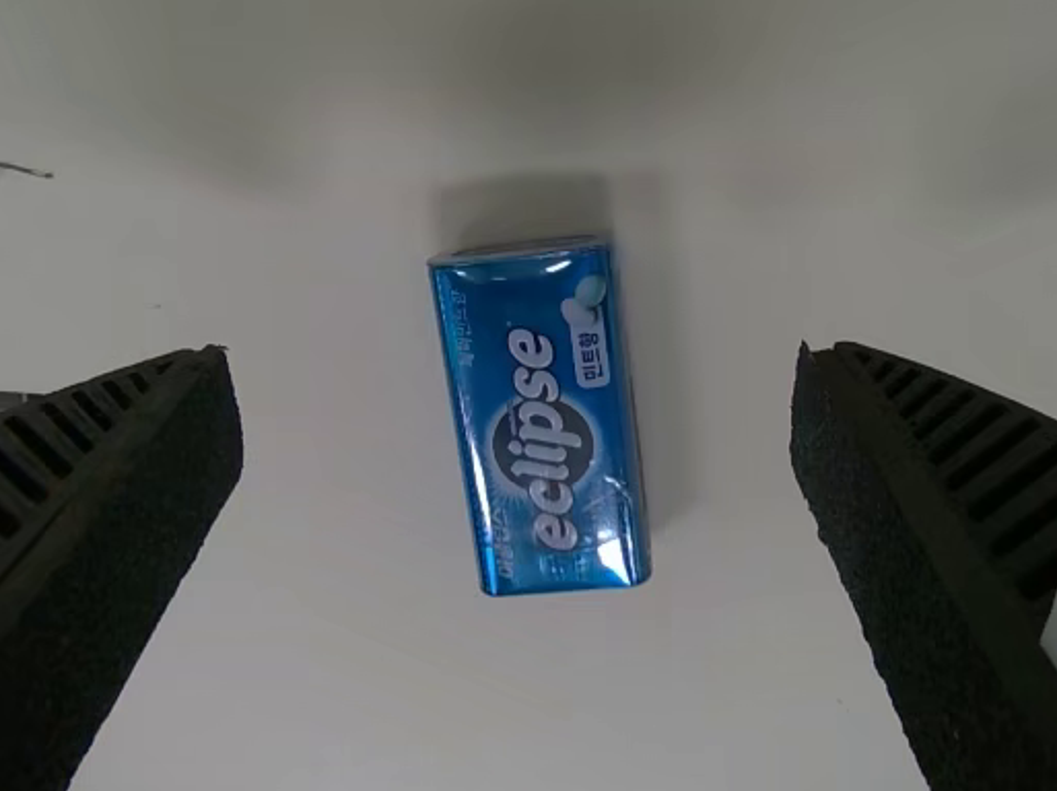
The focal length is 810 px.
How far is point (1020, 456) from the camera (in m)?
0.084
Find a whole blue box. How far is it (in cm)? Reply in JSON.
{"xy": [528, 312], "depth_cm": 16.9}
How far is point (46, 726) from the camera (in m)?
0.070
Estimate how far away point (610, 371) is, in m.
0.172
